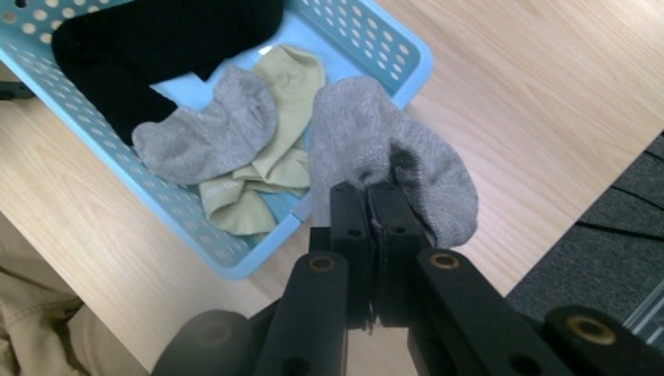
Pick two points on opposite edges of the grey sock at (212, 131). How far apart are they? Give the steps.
Physical span ≈ 11.5 cm
Opposite edges: (152, 171), (269, 94)
Span in the image = √((269 - 152)² + (171 - 94)²) = 140 px
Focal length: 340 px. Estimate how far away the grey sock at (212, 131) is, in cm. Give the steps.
Distance = focal length × physical span / span in the image = 340 × 11.5 / 140 = 27.9 cm
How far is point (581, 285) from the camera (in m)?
0.890
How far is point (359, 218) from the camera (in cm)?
8.7
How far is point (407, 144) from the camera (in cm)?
12.6
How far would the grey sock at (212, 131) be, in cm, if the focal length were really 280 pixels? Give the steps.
Distance = focal length × physical span / span in the image = 280 × 11.5 / 140 = 23.0 cm
